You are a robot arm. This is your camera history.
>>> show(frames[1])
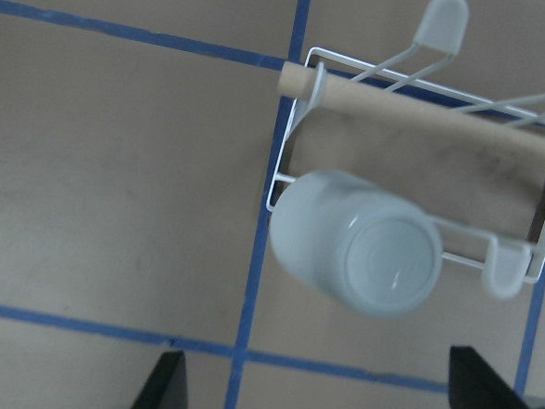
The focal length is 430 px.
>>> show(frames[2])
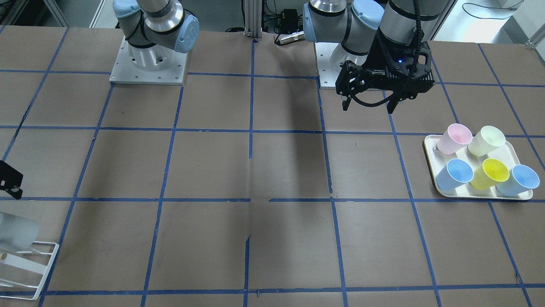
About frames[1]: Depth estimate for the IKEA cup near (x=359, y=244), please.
0.192 m

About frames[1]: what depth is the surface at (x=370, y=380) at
0.357 m

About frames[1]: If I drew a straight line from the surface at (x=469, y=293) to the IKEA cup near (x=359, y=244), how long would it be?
0.212 m

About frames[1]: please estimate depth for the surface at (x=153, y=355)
0.354 m

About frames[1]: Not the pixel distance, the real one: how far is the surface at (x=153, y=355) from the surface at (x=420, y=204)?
0.249 m

